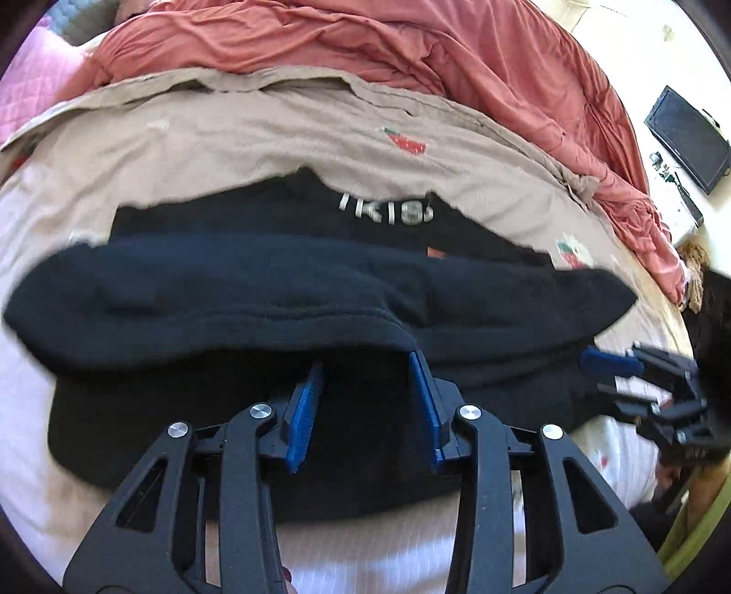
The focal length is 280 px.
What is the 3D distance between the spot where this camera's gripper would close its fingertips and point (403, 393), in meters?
0.02

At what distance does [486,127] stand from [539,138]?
0.526ft

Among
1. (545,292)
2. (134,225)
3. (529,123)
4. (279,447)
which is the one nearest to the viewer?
(279,447)

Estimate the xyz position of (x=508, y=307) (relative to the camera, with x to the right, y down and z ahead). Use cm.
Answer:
(9.5, 1.0, 16.9)

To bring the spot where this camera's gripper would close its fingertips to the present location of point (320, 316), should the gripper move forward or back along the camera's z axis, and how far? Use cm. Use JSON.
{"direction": "back", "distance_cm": 2.2}

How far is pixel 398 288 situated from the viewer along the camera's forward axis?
0.15m

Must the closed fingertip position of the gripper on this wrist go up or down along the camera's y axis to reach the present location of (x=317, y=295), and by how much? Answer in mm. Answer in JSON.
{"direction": "up", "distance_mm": 33}

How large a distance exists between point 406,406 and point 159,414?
11.9 cm

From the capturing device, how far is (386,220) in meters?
0.22

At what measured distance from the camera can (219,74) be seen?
0.28 meters

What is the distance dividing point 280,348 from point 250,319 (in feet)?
0.06

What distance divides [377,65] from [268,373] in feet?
1.78

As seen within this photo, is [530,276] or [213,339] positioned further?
[530,276]

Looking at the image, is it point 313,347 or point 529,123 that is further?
point 529,123

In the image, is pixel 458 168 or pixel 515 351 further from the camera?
pixel 458 168

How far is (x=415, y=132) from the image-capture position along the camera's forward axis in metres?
0.36

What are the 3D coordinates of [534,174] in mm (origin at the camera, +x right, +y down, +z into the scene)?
(338, -234, 453)

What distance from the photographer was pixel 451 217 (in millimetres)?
255

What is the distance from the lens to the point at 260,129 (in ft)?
0.83

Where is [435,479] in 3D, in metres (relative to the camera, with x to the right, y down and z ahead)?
(0.036, 0.095, 0.118)

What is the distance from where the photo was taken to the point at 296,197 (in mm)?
202

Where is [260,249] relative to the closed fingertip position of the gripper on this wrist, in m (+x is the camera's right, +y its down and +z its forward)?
(-0.052, -0.056, 0.002)

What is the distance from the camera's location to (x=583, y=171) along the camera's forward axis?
48.6 cm

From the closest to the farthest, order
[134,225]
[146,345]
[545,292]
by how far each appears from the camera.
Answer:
[146,345] → [134,225] → [545,292]

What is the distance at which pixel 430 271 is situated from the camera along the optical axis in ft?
0.52

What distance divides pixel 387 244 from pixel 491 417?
156mm

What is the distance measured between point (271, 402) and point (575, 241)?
0.47 m
